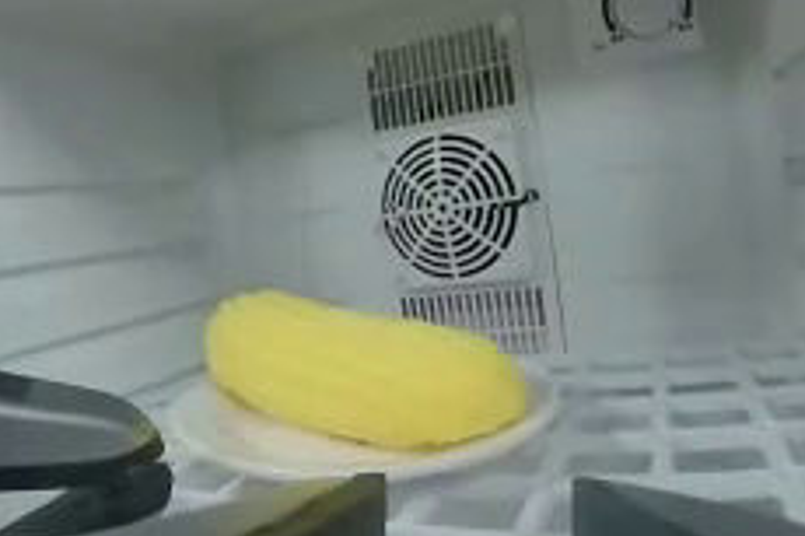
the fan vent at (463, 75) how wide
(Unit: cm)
About 5.0 cm.

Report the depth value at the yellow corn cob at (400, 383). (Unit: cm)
About 15.6 cm.

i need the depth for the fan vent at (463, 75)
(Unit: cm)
About 28.3 cm.

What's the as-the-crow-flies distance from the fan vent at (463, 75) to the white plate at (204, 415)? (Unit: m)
About 0.207 m.

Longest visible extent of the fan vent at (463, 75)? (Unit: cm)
About 8.3 cm.

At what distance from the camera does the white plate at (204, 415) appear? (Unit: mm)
About 185 mm.

